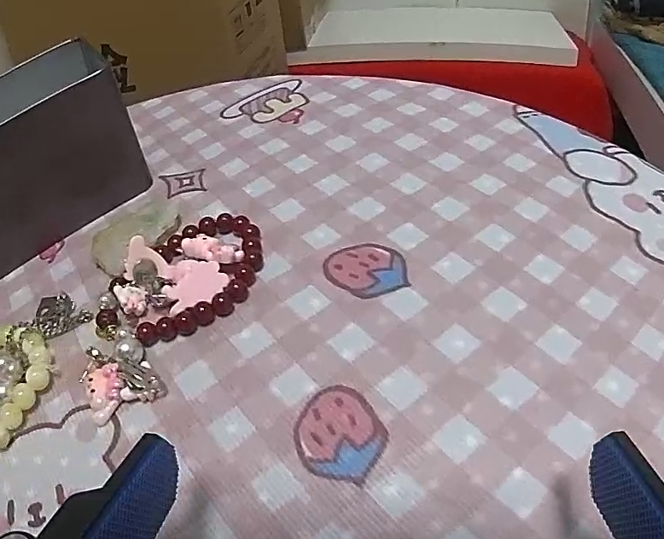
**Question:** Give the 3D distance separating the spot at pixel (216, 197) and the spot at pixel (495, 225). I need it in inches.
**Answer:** 5.0 in

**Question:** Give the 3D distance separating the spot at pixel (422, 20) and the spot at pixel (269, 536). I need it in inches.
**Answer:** 53.6 in

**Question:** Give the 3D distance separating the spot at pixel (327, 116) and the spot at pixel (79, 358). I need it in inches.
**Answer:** 7.1 in

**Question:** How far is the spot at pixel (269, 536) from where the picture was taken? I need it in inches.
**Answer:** 5.2 in

